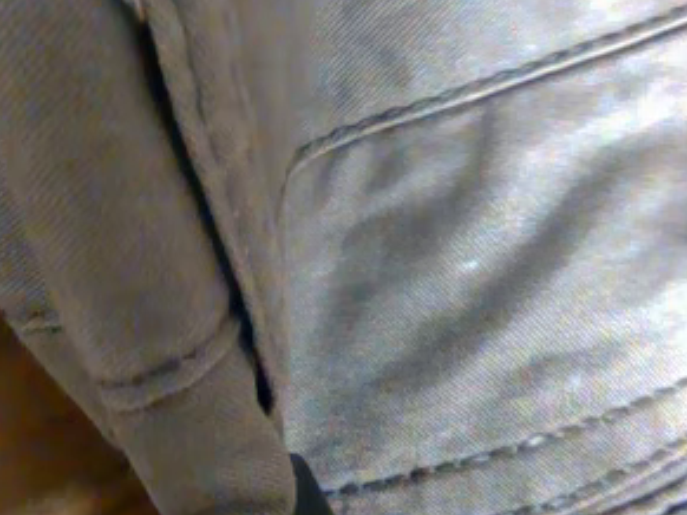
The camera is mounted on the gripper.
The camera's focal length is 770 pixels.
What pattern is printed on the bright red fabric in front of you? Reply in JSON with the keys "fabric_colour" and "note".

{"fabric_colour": "grey", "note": "The fabric is grey rather than bright red, and no printed pattern is visible on it."}

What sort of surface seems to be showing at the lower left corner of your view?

A brown, blurry surface

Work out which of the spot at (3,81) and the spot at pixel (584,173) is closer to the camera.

the spot at (3,81)

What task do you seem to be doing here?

Handling a garment, perhaps folding it

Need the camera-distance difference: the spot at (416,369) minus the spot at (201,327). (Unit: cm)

5.7 centimeters

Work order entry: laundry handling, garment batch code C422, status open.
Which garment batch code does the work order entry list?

The work order lists garment batch code C422.

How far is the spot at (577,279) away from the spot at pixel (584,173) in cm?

2.0 centimeters

